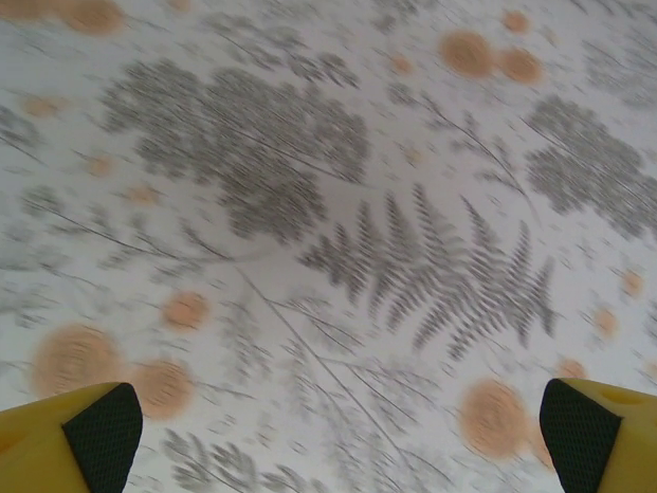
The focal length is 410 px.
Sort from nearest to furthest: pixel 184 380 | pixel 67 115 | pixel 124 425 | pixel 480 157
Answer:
1. pixel 124 425
2. pixel 184 380
3. pixel 67 115
4. pixel 480 157

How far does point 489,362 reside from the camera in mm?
232

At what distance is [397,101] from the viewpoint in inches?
10.56

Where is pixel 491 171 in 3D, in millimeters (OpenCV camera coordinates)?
(106, -48, 266)

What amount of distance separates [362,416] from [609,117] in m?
0.274

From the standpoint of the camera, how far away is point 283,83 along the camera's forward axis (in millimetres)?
257

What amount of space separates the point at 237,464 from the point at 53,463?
0.147m

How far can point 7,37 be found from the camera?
23.4 centimetres

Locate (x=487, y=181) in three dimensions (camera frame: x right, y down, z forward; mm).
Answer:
(102, -42, 264)

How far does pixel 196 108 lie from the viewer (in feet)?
0.796

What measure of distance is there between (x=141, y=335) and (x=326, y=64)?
0.197 meters

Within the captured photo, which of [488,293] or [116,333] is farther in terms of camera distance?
[488,293]

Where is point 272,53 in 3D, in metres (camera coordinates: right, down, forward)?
(-0.036, -0.123, 0.262)

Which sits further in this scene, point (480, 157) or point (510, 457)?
point (480, 157)

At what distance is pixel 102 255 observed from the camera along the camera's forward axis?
0.212 m

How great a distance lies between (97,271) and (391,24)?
9.59 inches

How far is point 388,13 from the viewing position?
28.6 centimetres

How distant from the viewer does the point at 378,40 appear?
0.279 m

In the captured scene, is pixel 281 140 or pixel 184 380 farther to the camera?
pixel 281 140

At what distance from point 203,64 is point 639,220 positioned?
0.998ft

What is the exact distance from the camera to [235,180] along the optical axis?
0.772 feet

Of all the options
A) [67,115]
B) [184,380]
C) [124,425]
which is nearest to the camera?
[124,425]

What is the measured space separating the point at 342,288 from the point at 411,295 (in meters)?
0.040
